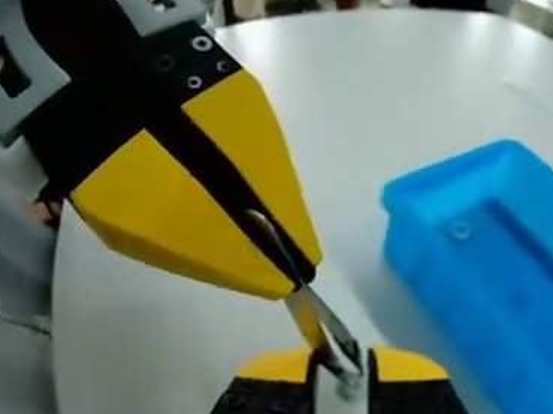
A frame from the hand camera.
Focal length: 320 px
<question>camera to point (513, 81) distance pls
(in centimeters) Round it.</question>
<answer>36</answer>
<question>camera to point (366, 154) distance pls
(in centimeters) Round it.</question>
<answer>26</answer>
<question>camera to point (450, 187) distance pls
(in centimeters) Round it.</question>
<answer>18</answer>
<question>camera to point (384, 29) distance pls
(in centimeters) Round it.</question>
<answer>53</answer>
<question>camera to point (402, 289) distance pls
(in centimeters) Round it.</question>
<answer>17</answer>
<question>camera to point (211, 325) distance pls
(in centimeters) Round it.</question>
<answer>17</answer>
